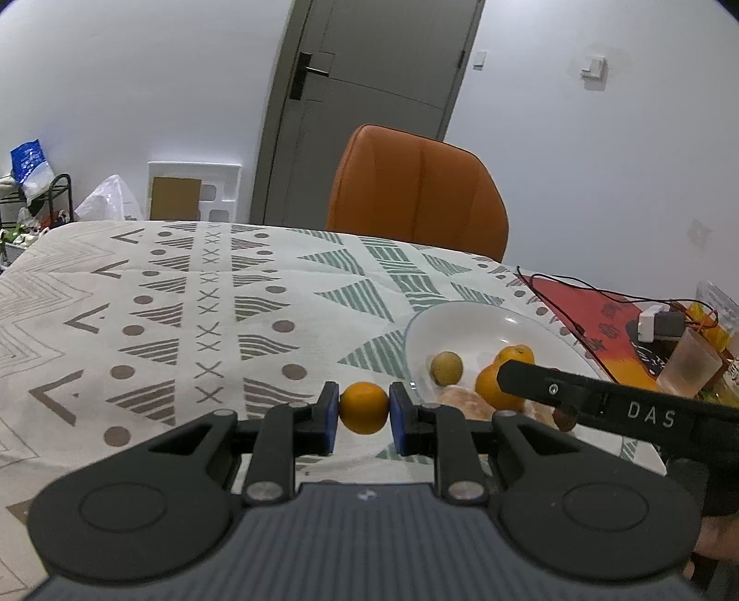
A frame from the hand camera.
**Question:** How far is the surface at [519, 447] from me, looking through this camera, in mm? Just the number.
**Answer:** 73

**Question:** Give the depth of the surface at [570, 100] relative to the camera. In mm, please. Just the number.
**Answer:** 840

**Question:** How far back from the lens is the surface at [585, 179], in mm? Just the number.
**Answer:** 839

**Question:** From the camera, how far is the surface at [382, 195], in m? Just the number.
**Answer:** 0.685

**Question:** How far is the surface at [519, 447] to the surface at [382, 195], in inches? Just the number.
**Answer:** 26.3

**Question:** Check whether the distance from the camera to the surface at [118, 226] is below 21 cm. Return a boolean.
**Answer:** false

